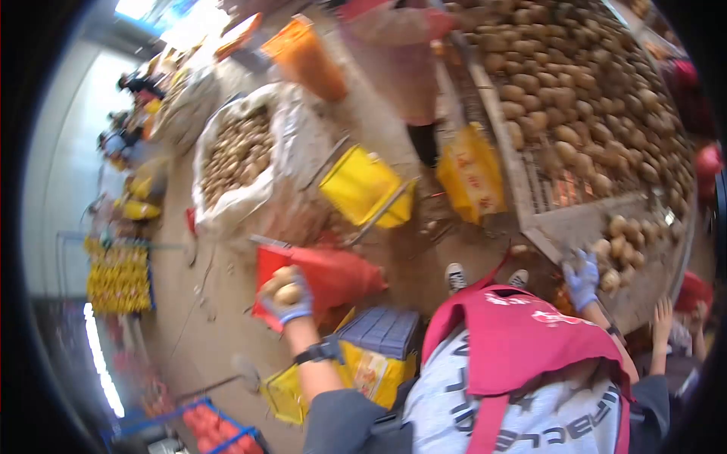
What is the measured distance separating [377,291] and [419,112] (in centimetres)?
97.1

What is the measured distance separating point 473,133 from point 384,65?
0.461 m

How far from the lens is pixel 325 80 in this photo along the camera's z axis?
57.05 inches

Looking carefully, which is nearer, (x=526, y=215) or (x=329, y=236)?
(x=526, y=215)

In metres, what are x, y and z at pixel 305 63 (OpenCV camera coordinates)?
(-0.472, -1.071, 1.196)

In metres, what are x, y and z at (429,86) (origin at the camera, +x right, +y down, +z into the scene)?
(0.184, -0.498, 0.703)

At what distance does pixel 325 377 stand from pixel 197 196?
177.5cm

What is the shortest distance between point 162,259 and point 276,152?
8.186ft

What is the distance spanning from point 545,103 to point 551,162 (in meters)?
0.152

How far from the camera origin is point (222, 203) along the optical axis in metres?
1.081

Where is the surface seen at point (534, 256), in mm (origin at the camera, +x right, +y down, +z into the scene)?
(810, 154, 1000)

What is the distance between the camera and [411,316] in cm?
115.3

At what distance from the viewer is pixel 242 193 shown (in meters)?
1.013

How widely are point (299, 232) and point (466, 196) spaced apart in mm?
906

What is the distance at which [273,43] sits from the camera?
37.88 inches

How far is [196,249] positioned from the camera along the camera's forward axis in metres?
2.062

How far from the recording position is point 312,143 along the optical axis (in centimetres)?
123.4

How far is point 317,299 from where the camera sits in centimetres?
96.1

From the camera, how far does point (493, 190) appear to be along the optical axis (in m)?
0.859
